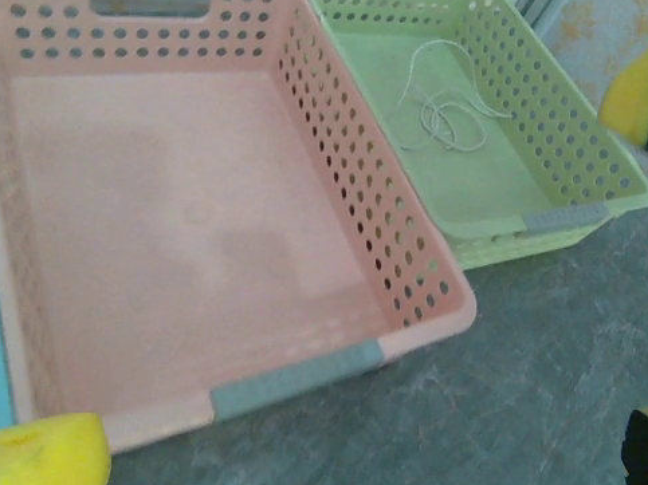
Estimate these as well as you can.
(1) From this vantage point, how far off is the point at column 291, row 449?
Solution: 29.0 cm.
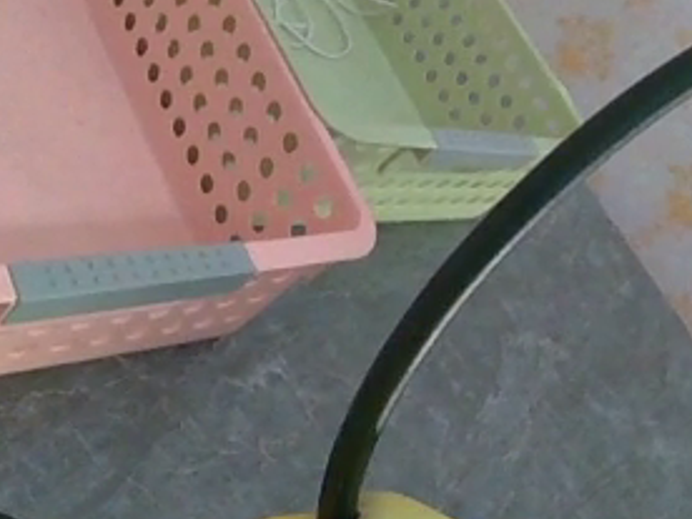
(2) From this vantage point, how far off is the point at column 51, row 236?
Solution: 36.4 cm.
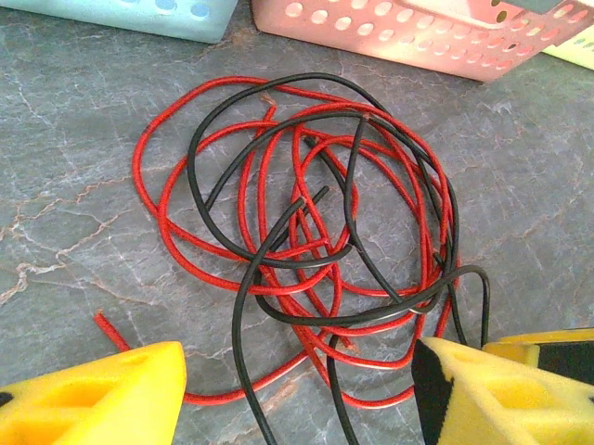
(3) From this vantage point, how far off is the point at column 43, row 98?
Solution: 14.5 cm.
